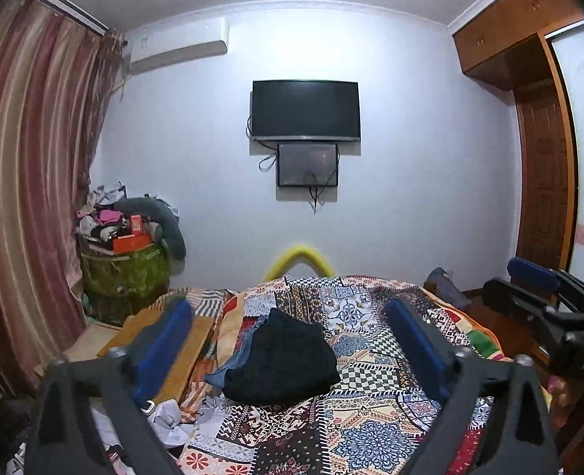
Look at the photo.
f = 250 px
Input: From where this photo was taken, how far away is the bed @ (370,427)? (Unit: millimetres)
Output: 322
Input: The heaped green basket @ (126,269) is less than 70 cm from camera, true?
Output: Nope
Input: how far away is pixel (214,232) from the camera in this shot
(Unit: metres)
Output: 1.728
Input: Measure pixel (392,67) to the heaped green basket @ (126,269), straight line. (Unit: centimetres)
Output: 236.3
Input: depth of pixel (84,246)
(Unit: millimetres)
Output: 1245
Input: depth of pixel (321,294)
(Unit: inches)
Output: 37.7
